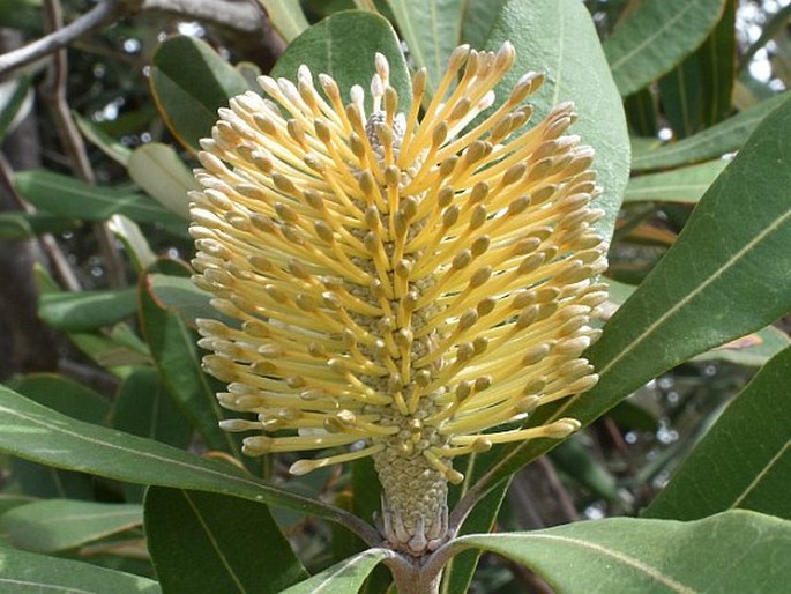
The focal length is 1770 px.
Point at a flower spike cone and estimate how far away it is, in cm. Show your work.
Location: (398, 275)
Edges: (381, 57), (398, 549)
Span in the image = √((398 - 381)² + (549 - 57)²) = 492 px
Actual span ≈ 9.7 cm
Distance = focal length · actual span / span in the image = 1770 · 9.7 / 492 = 34.9 cm
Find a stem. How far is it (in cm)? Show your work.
Location: (416, 574)
Edges: (385, 563), (441, 579)
Span in the image = √((441 - 385)² + (579 - 563)²) = 58 px
Actual span ≈ 1.2 cm
Distance = focal length · actual span / span in the image = 1770 · 1.2 / 58 = 36.6 cm
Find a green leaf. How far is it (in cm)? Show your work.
Location: (183, 369)
Edges: (141, 281), (238, 457)
Span in the image = √((238 - 141)² + (457 - 281)²) = 201 px
Actual span ≈ 5.2 cm
Distance = focal length · actual span / span in the image = 1770 · 5.2 / 201 = 45.8 cm
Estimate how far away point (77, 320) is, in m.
0.570
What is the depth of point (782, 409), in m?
0.360
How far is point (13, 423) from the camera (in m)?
0.349
